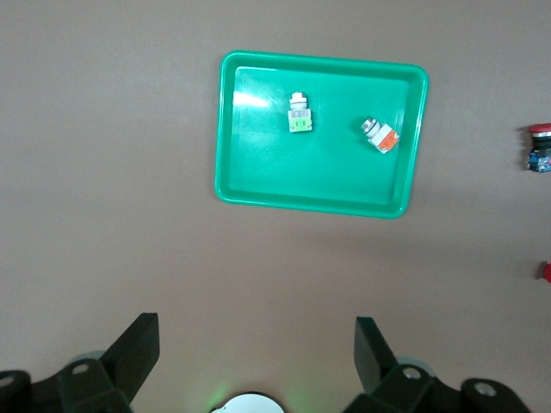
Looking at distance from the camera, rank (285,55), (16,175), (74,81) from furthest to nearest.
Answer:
1. (16,175)
2. (74,81)
3. (285,55)

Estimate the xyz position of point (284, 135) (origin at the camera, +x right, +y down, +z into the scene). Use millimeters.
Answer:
(11, -131, 584)

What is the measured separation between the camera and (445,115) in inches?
22.17

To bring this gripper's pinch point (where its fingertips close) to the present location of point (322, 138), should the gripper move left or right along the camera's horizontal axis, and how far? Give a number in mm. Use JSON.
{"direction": "right", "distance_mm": 87}

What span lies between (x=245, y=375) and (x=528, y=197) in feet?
2.112

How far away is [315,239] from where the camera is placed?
0.625 metres

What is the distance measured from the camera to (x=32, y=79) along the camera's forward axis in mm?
582

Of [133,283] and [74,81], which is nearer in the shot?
[74,81]

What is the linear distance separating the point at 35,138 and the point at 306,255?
1.782ft

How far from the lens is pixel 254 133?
0.586 meters

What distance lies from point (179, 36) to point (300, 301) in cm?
52.5

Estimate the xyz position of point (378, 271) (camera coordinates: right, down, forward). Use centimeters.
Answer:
(19.0, 11.7, 63.3)

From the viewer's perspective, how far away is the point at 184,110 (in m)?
0.582

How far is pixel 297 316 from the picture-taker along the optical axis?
663mm

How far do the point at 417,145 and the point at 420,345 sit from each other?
39.9cm

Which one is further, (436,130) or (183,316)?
(183,316)

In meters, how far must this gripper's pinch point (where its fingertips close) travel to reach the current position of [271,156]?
0.457

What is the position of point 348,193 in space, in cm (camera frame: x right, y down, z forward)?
(12.6, -3.1, 60.1)

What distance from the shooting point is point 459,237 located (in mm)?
611

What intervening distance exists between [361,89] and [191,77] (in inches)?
11.38

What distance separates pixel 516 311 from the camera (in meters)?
0.639

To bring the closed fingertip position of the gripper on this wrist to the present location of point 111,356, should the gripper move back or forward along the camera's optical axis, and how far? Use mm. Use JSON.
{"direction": "back", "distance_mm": 49}

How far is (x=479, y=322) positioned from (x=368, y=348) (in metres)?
0.654

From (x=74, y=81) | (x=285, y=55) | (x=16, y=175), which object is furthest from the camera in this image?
(x=16, y=175)

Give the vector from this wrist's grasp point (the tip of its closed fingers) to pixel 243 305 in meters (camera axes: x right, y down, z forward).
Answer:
(-0.059, 0.126, 0.499)

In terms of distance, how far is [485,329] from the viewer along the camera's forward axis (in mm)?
651
